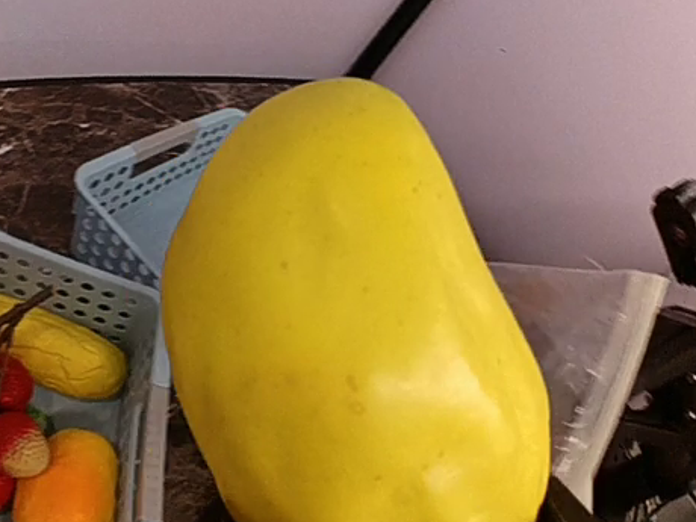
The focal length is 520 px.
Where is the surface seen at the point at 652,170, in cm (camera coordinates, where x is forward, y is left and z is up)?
(65.6, -44.2, 12.8)

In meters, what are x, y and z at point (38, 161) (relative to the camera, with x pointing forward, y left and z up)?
(0.411, 0.284, 0.087)

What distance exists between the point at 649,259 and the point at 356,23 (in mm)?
596

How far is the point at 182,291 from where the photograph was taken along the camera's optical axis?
0.075 metres

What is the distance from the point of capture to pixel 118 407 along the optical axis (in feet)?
1.081

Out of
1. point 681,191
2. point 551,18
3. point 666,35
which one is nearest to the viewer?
point 681,191

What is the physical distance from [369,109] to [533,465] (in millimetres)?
60

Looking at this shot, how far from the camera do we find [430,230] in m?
0.071

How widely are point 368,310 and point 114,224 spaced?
306 mm

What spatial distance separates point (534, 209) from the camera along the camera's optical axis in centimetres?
78.3

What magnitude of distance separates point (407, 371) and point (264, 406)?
0.063ft

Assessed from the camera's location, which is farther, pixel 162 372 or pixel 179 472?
pixel 179 472

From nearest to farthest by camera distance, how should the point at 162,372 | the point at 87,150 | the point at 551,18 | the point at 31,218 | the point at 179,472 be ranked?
the point at 162,372 → the point at 179,472 → the point at 31,218 → the point at 87,150 → the point at 551,18

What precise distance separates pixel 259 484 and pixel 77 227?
34.9 cm

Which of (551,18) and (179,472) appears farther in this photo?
(551,18)

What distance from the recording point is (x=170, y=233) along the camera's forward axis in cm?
45.3

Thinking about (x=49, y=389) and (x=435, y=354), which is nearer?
(x=435, y=354)

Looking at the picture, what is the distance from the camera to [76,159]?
43.9 centimetres

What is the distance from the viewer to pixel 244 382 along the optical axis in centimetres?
6.7

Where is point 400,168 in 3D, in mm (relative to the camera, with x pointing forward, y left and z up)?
(73, -7, 13)

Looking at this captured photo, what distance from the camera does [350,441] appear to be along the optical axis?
63 millimetres

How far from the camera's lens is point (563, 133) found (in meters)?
0.728

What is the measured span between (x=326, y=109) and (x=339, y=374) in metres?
0.039
